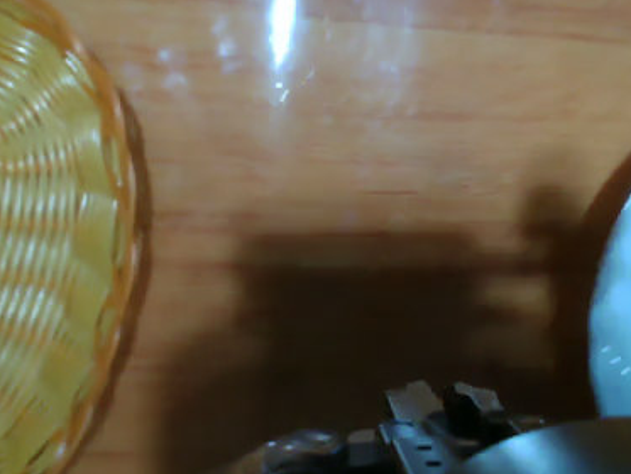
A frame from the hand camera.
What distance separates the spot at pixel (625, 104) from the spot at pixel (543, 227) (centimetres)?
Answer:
~5.7cm.
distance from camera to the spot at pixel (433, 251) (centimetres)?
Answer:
~31.1cm.
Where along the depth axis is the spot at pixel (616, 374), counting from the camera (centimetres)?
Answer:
~29.3cm.
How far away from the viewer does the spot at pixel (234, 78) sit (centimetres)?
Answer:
~29.9cm.
